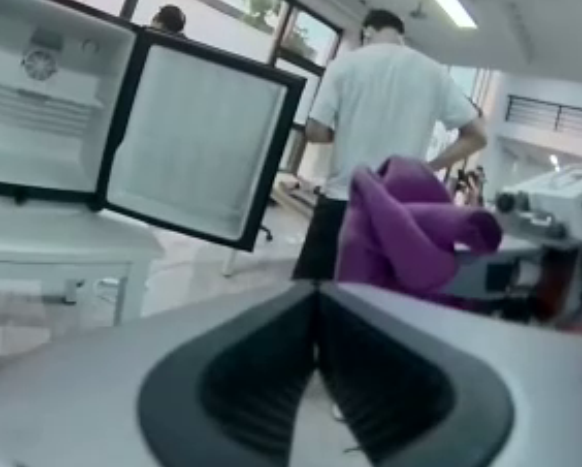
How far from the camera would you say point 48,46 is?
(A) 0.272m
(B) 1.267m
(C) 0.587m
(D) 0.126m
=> C
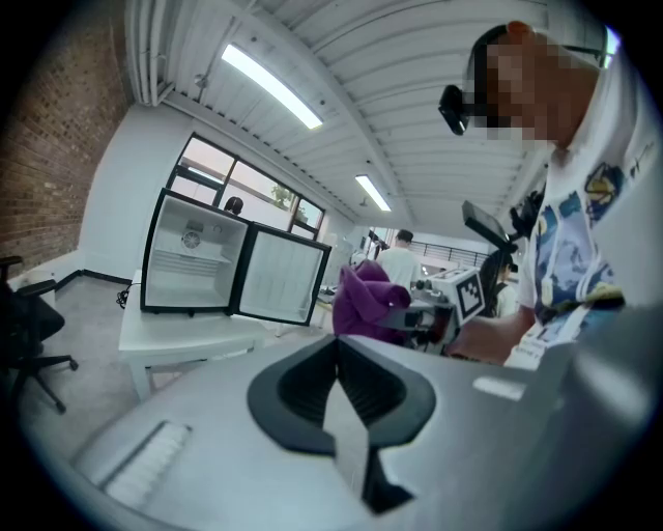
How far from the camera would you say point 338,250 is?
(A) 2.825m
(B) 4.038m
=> B
